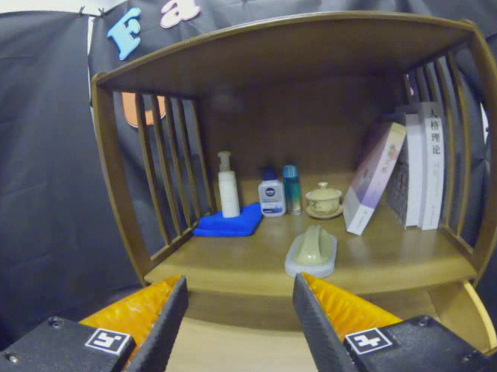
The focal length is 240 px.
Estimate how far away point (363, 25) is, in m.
0.20
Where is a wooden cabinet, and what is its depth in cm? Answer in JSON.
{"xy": [110, 157], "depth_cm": 32.8}
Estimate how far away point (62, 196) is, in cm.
86.9
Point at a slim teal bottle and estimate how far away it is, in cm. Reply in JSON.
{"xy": [291, 188], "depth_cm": 57.0}
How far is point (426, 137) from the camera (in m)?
0.32
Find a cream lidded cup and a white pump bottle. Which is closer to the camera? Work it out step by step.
Cream lidded cup: pixel (323, 200), depth ≈ 50.4 cm
White pump bottle: pixel (228, 188), depth ≈ 59.7 cm
Compare the depths: 50.4 < 59.7
Closer to the camera: cream lidded cup
